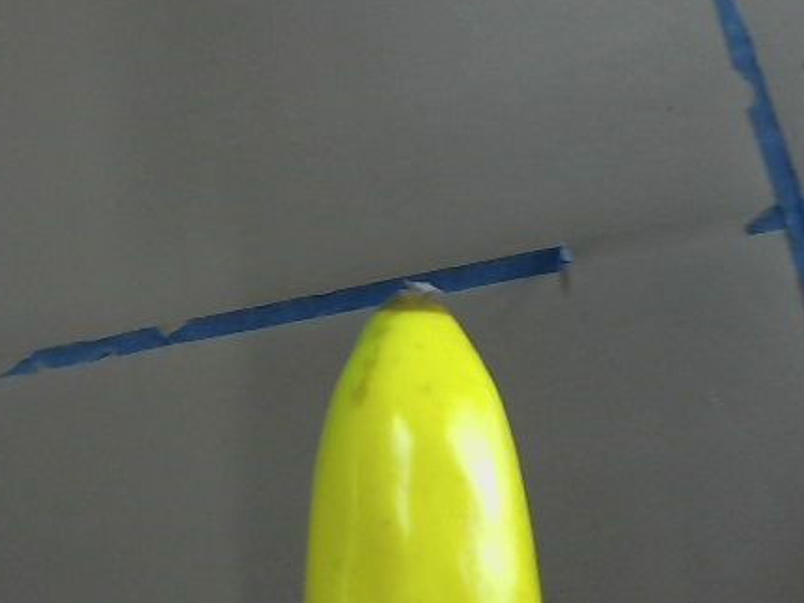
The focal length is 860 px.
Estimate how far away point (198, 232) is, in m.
0.406
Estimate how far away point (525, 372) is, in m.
0.351
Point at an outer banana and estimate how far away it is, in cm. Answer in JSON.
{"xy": [420, 555], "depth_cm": 13.9}
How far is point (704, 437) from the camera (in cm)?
32.8
